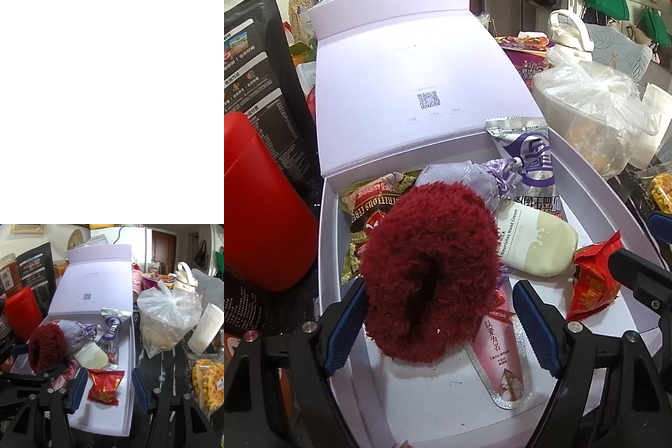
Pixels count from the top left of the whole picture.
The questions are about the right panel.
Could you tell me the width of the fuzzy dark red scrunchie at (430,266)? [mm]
63 millimeters
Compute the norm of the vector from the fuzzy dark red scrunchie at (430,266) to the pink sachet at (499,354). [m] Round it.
0.09 meters
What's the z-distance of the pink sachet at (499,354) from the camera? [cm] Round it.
13 centimeters
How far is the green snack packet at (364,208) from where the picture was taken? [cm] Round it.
15 centimeters
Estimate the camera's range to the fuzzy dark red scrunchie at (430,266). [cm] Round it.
9 centimeters
